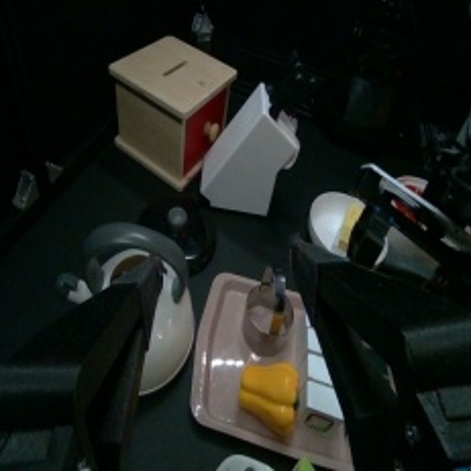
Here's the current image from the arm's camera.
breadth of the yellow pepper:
5 cm
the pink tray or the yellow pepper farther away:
the pink tray
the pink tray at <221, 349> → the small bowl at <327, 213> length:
24 cm
